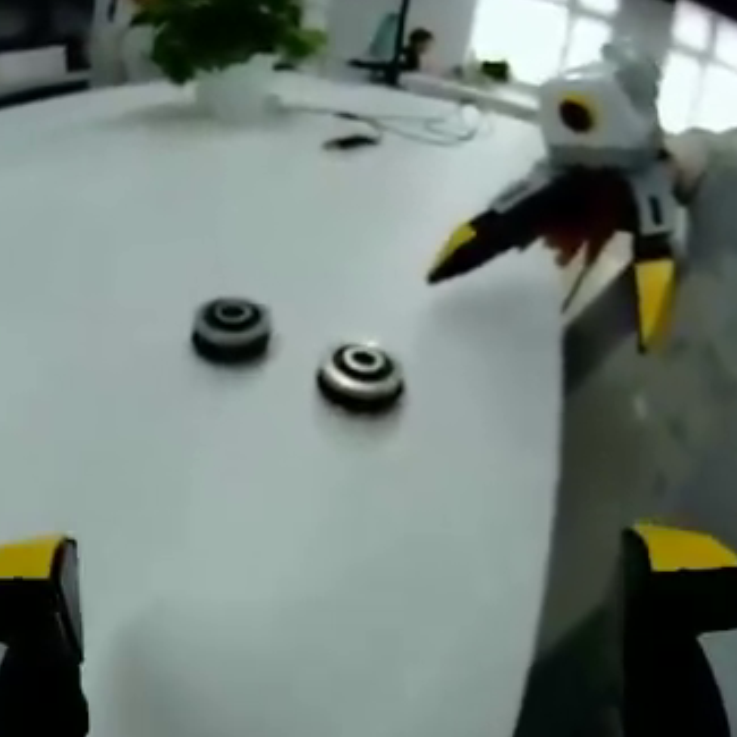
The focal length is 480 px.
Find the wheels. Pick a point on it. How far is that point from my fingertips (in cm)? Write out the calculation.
Where the fingertips would meet: at (357, 543), depth ≈ 11.6 cm
Wheels: at (232, 327), depth ≈ 24.5 cm
Forward = object depth − fingertip depth = 24.5 − 11.6 = 12.9 cm
Right of the fingertips ≈ -6.1 cm
Down from the fingertips ≈ -5.3 cm
Distance = √(forward² + right² + down²) = √(12.9² + (-6.1)² + (-5.3)²) = 15.2 cm
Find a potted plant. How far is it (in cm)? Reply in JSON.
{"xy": [223, 21], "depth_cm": 68.7}
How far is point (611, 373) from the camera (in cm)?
29.1
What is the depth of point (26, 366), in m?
0.217
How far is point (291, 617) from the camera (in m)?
0.141
